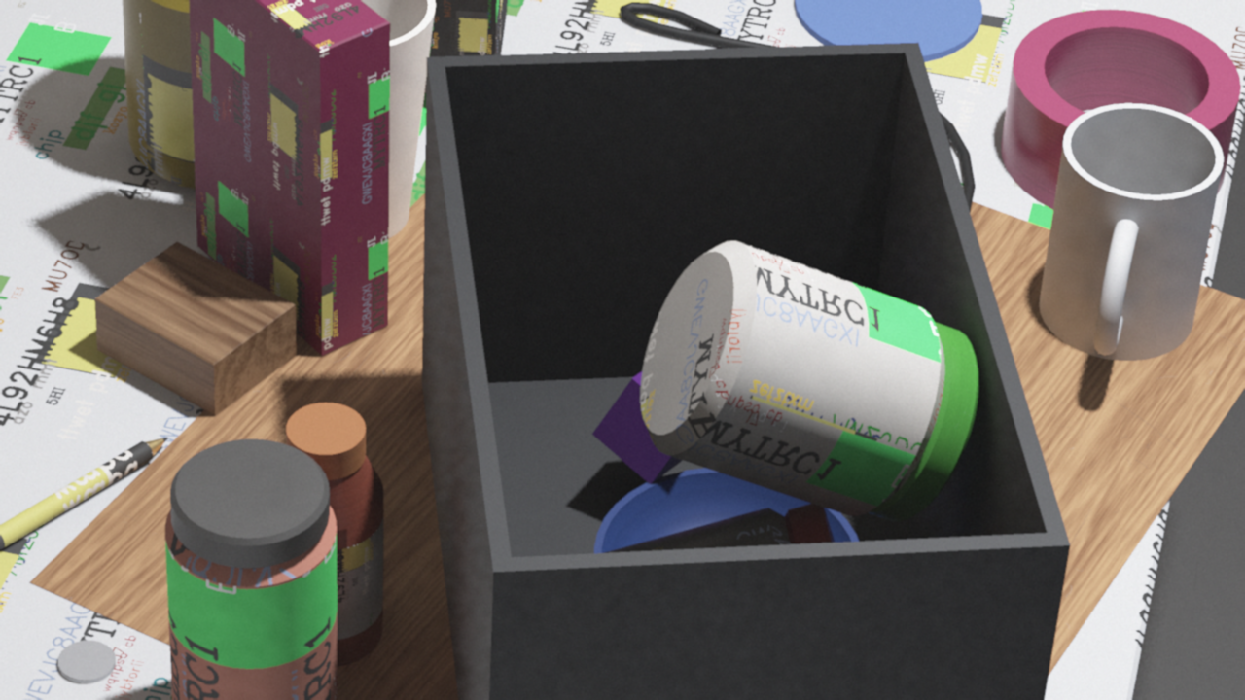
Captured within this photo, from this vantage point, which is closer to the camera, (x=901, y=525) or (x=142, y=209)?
(x=901, y=525)

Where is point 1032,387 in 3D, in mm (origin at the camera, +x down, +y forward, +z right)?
(16, 1628, 177)

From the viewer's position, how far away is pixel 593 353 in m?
1.605

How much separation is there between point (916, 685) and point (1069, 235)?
343mm

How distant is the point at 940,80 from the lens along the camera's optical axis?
5.908ft

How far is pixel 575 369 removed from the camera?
1.610 m

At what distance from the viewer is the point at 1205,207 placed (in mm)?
1606

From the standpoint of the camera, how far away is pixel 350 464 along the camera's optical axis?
1.423 meters

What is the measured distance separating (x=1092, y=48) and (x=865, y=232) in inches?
9.34

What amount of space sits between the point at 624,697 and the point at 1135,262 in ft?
1.294

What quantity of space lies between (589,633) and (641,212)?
0.991ft

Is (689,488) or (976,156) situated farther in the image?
(976,156)

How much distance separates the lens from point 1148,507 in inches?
61.87

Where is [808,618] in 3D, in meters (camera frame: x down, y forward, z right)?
(0.093, 1.308, 0.065)

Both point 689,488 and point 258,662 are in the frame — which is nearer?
point 258,662

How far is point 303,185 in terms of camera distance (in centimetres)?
157.4

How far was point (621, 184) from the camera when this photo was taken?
154.8 cm
